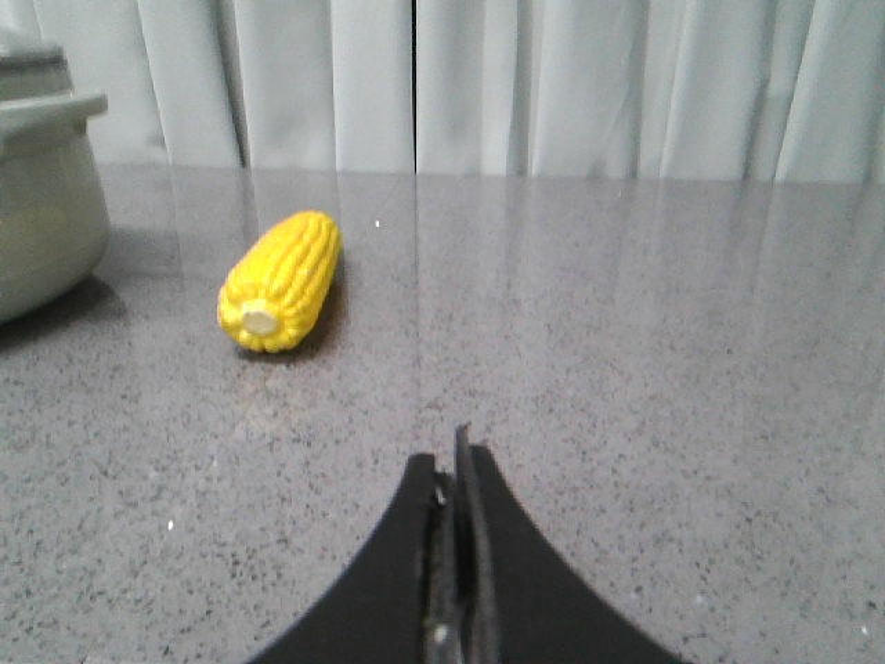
Input: Measure the sideways offset of the corn from the jaws.
Options: left by 8.7 centimeters | right by 8.7 centimeters
Output: left by 8.7 centimeters
Input: If we only count the gripper's forward direction, how far is the corn from the fingertips?
Options: 22.2 centimeters | 5.9 centimeters | 3.0 centimeters | 11.4 centimeters
Output: 22.2 centimeters
Input: Check: the pot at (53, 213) lies to the left of the end effector?
Options: Yes | No
Output: Yes
Input: How far past the fingertips, in the pointing direction, is the pot?
Options: 19.1 centimeters | 13.5 centimeters | 27.1 centimeters
Output: 27.1 centimeters
